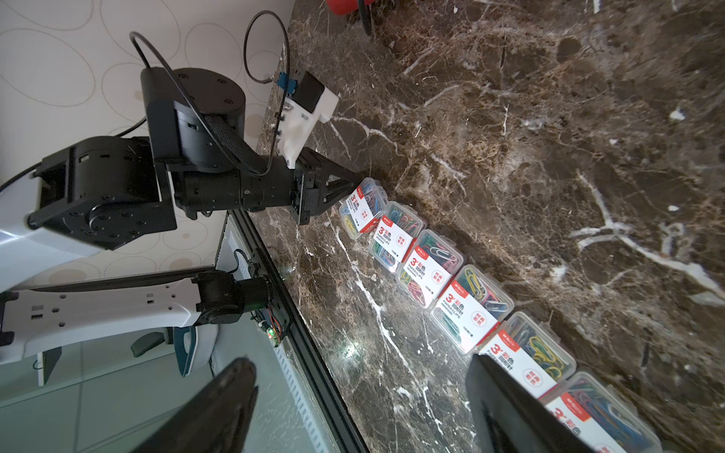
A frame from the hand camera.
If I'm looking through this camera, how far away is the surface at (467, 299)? 237mm
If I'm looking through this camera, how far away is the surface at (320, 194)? 298mm
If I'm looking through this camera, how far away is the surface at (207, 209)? 259mm
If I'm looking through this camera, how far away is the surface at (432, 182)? 289mm
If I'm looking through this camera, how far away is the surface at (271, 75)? 592mm
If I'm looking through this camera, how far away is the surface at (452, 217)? 273mm
